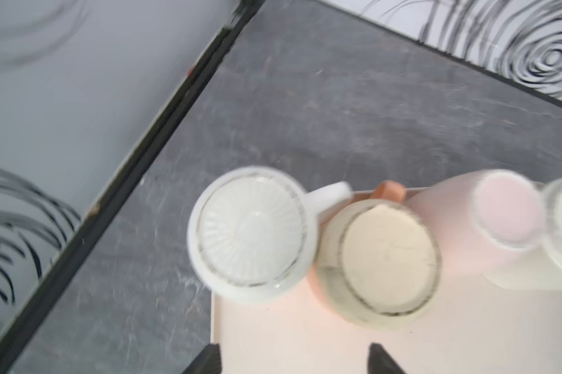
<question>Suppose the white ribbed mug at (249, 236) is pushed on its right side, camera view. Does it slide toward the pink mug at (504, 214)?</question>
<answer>No.</answer>
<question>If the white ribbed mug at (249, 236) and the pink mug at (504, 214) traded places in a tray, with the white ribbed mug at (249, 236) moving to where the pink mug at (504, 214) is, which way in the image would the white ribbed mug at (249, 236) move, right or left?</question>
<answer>Right.</answer>
